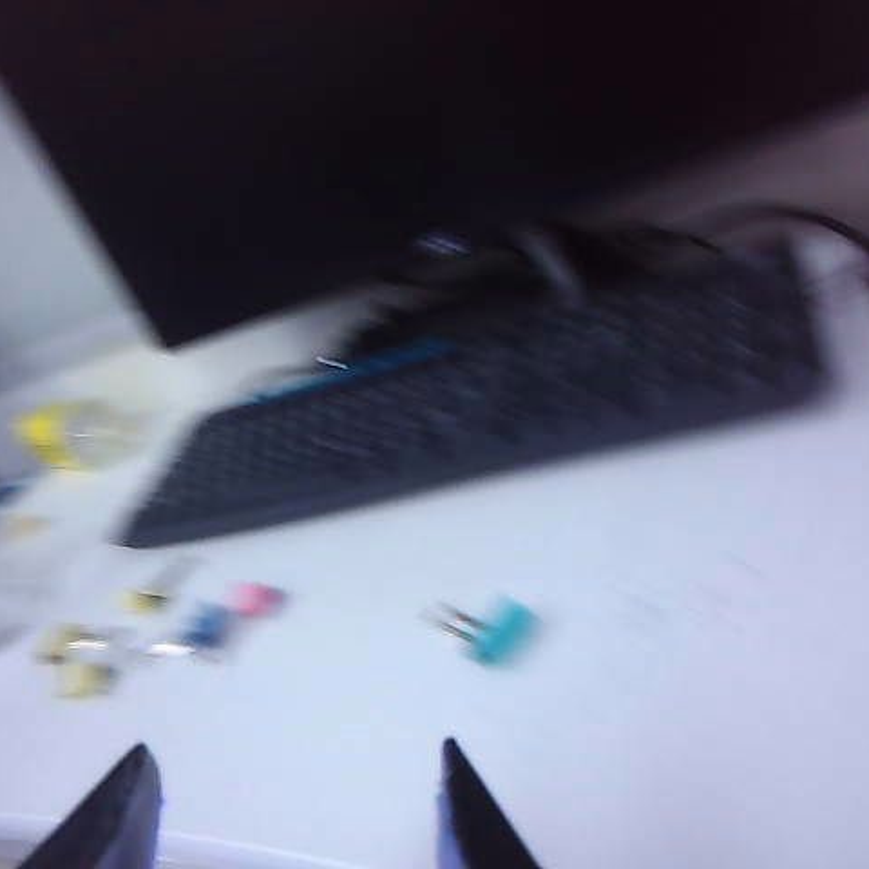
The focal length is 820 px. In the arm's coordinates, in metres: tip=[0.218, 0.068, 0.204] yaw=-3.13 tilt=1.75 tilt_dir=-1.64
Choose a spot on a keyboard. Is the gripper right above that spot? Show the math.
Keyboard: pixel (527, 379)
Where the gripper would land: below the picture
Gap right in the picture ≈ 0.052 m
Gap up in the picture ≈ 0.362 m
Picture right, in the arm's axes = (cos(yaw), sin(yaw)) = (cos(-3.13), sin(-3.13)) = (-1.000, -0.012)
Picture up, in the arm's axes = (-sin(yaw), cos(yaw)) = (0.012, -1.000)
Move = gap right · picture right + gap up · picture up = 0.052 · (-1.000, -0.012) + 0.362 · (0.012, -1.000) = (-0.048, -0.363) m
Goal = tip + move = (0.218, 0.068) + (-0.048, -0.363) = (0.170, -0.295) m
Distance to move = √((-0.048)² + (-0.363)²) = 0.366 m
Lined up (within 0.02 m)? 0.366 ≥ 0.02, so no
